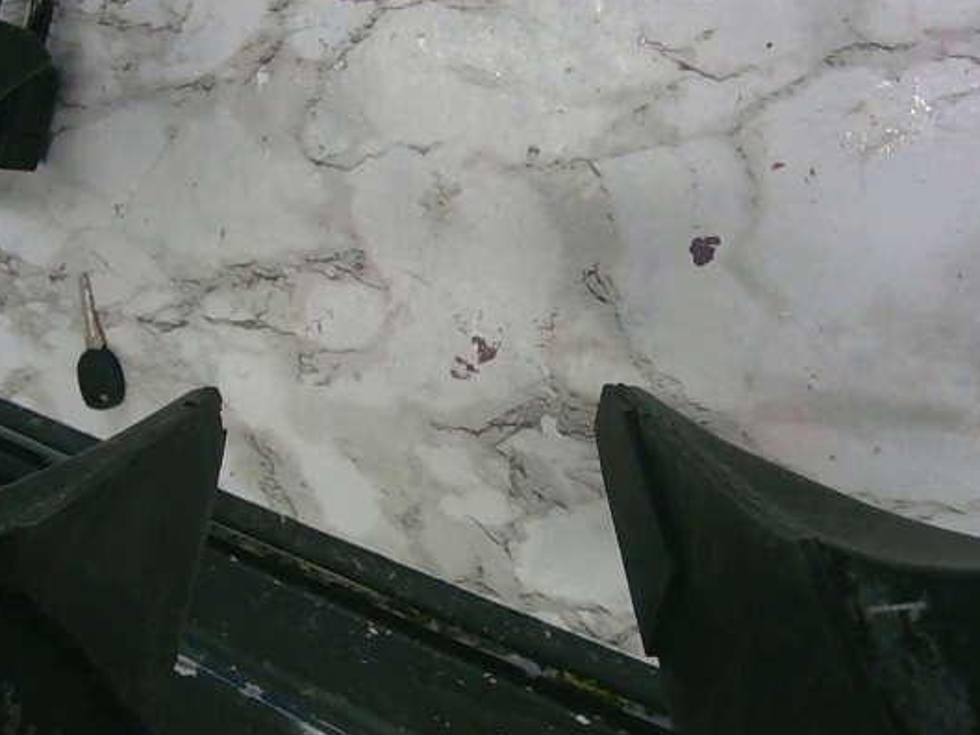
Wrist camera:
1. How far ahead of the fingertips, in the direction they point, is the thin key? Roughly is fine.
5in
